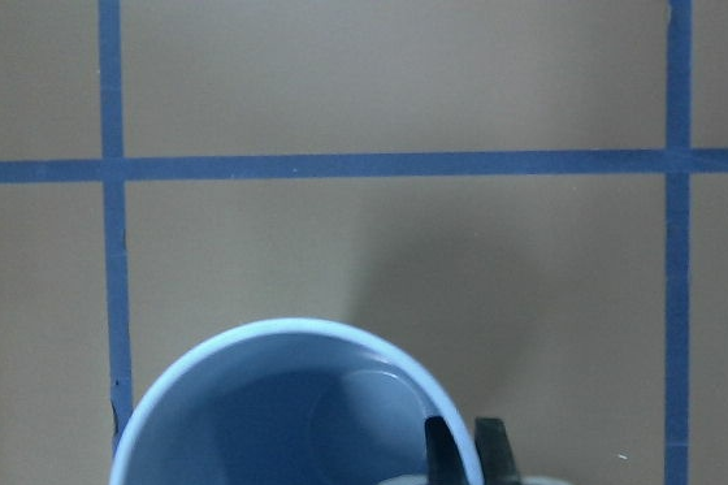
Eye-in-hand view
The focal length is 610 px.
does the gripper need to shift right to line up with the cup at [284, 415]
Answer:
No
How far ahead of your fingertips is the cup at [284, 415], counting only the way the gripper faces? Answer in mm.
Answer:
46
